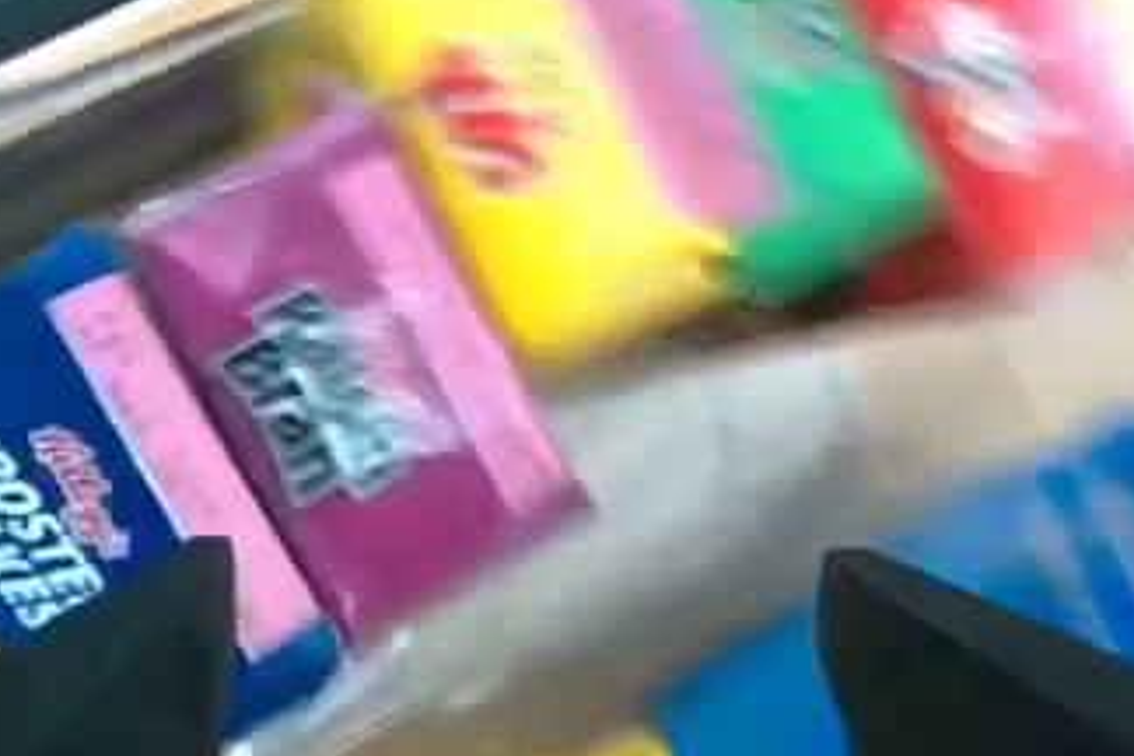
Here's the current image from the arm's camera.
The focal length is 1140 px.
### Quick check: width of the pink Raisin Bran carton at (330, 334)?
4 centimeters wide.

### Actual length of the pink Raisin Bran carton at (330, 334), please.
Probably 6 centimeters.

### Looking at this photo, what's the depth of the pink Raisin Bran carton at (330, 334)?
Roughly 16 centimeters from the viewpoint.

